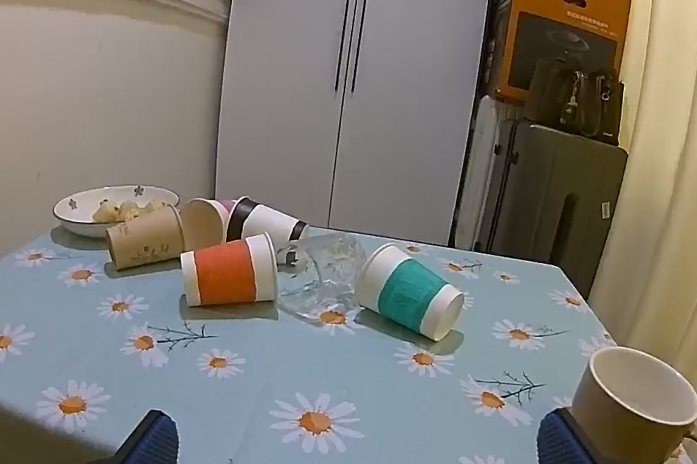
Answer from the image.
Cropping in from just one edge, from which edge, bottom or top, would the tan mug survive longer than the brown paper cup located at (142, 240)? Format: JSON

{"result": "top"}

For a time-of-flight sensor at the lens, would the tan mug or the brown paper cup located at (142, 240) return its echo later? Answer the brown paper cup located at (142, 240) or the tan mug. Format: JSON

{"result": "the brown paper cup"}

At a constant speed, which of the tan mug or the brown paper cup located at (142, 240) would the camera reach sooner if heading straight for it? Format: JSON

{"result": "the tan mug"}

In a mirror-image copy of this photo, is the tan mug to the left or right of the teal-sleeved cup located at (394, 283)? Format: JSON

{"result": "left"}

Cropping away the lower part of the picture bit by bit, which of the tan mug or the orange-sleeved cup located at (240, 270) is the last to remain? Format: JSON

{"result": "the orange-sleeved cup"}

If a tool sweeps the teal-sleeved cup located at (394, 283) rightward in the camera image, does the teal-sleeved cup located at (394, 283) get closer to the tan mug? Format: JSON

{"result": "yes"}

